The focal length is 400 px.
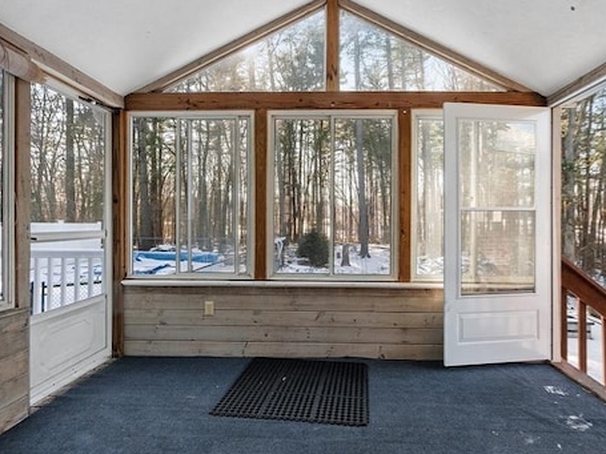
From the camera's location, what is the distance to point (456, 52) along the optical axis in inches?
126

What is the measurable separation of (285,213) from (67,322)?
5.86ft

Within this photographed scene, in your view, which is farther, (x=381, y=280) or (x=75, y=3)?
(x=381, y=280)

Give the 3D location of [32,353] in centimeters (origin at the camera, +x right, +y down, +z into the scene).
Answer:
(-170, 80, 268)

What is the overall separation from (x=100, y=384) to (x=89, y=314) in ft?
1.90

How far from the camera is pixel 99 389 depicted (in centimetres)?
285

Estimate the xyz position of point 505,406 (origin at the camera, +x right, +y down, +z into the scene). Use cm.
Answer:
(126, 112, 246)

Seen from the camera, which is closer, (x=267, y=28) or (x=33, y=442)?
(x=33, y=442)

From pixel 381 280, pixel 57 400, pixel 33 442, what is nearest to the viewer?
pixel 33 442

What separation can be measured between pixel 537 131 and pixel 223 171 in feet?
8.48

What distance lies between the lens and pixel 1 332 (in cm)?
231

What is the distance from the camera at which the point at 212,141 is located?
3481 mm

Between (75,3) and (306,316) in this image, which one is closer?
(75,3)

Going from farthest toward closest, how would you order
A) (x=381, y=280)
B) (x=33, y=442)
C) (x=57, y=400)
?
1. (x=381, y=280)
2. (x=57, y=400)
3. (x=33, y=442)

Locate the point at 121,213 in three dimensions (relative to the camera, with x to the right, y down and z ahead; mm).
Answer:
(-1498, -114, 3464)

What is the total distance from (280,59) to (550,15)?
6.58ft

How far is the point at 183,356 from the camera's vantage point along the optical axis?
11.3 feet

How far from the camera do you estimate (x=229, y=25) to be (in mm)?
3089

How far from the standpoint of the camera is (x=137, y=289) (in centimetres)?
348

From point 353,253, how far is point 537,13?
2.09 metres

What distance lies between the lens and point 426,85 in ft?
10.8

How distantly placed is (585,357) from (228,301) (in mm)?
2952

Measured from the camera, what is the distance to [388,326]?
3.30 meters
